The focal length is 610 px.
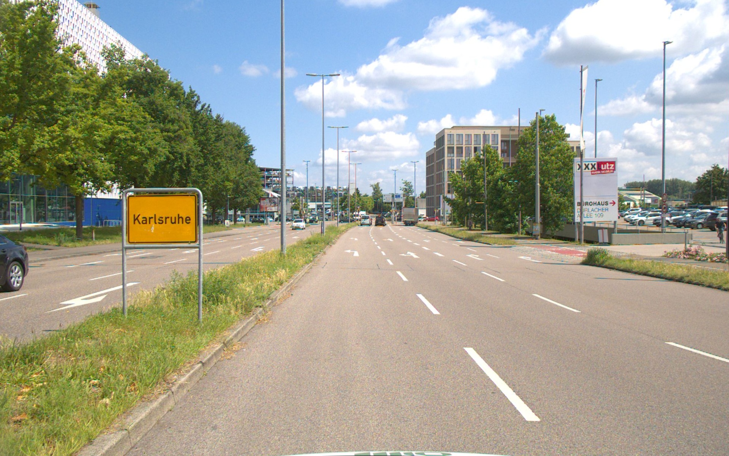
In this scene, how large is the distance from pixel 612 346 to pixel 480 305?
388 centimetres

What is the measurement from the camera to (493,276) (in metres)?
18.2

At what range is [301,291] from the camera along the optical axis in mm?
13213

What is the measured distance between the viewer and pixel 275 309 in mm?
10365

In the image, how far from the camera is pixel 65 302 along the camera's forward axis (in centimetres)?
1074

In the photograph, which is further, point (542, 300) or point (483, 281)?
point (483, 281)

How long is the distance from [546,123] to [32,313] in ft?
159

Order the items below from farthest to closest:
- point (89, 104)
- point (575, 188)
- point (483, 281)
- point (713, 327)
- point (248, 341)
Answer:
point (575, 188)
point (89, 104)
point (483, 281)
point (713, 327)
point (248, 341)

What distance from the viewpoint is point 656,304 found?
12.3 metres

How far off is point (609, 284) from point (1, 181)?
3006 cm

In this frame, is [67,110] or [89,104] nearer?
[67,110]

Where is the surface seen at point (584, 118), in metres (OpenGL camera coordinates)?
(13.64, 6.43, -39.16)

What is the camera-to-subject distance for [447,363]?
645cm

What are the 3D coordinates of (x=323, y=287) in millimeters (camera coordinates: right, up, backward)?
(-1089, -1394, -14158)

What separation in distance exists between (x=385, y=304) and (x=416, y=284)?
12.8ft

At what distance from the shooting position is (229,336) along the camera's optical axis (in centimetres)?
720

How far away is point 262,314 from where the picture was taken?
949cm

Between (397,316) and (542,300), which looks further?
(542,300)

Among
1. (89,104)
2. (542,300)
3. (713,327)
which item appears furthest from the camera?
(89,104)

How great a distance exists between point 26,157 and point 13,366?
30.7 meters

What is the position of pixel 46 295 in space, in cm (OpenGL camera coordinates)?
(-656, -137, -1241)

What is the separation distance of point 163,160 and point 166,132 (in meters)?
6.91

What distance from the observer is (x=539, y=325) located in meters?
9.31
